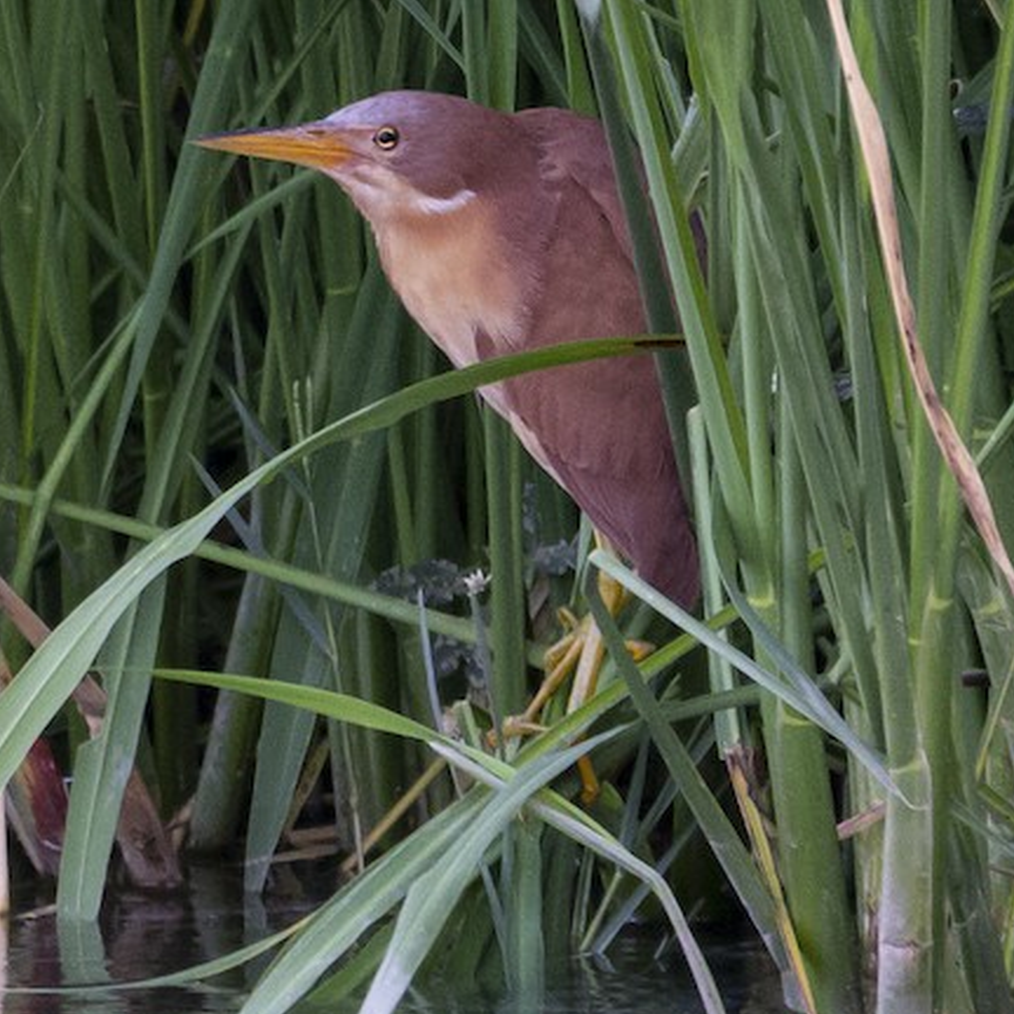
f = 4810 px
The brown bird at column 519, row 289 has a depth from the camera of 150.7 centimetres.
